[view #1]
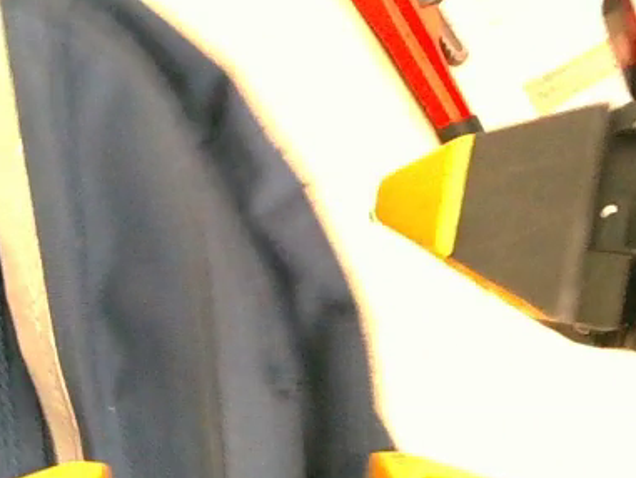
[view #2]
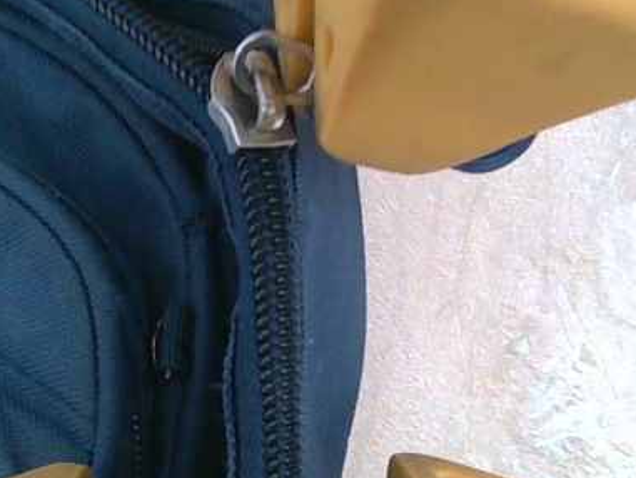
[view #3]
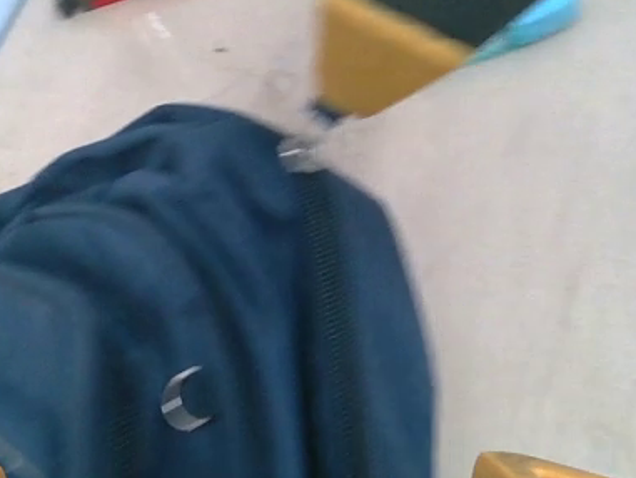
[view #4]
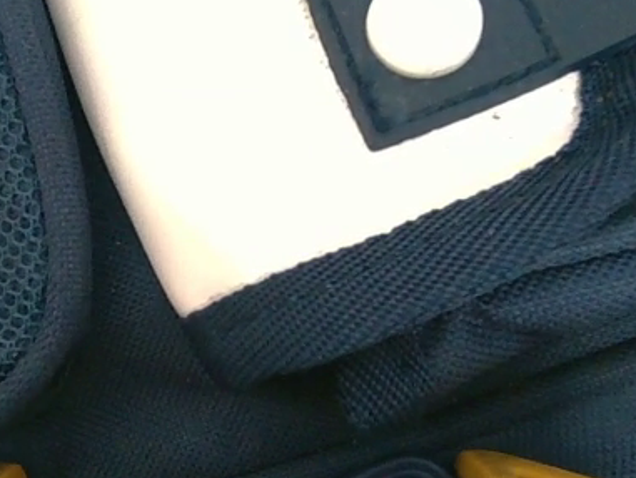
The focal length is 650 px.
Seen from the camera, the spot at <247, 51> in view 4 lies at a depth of 0.084 meters.
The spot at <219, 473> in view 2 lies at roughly 0.106 meters from the camera.
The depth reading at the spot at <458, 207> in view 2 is 0.176 meters.
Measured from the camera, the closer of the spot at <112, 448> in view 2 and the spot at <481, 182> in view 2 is the spot at <112, 448> in view 2.
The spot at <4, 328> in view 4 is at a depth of 0.074 meters.
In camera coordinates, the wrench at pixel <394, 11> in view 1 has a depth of 0.400 meters.
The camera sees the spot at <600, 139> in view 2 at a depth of 0.175 meters.
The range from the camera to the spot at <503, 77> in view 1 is 0.488 meters.
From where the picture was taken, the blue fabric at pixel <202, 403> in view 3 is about 0.170 meters away.
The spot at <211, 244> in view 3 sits 0.183 meters from the camera.
